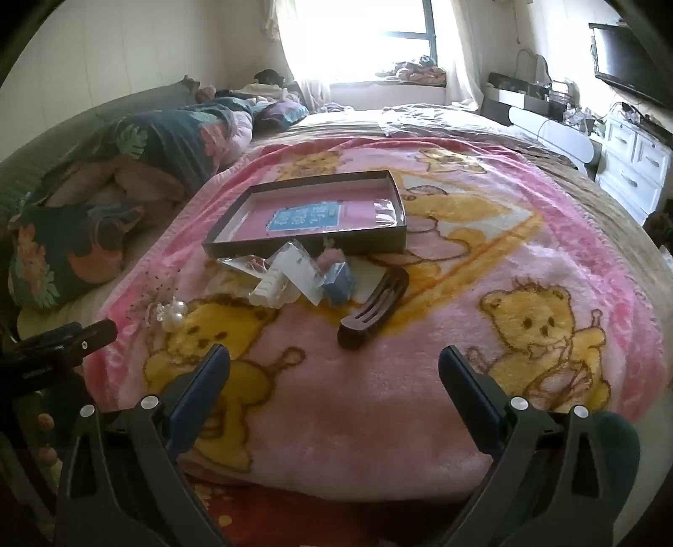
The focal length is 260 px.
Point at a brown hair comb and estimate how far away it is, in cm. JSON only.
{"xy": [358, 327], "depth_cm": 22.7}
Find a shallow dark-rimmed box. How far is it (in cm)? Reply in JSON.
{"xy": [356, 209], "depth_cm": 43.8}
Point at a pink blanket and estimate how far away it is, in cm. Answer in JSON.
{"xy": [515, 280], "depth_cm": 27.0}
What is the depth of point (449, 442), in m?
0.163
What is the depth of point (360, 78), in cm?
229.0
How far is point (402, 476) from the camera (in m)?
0.154
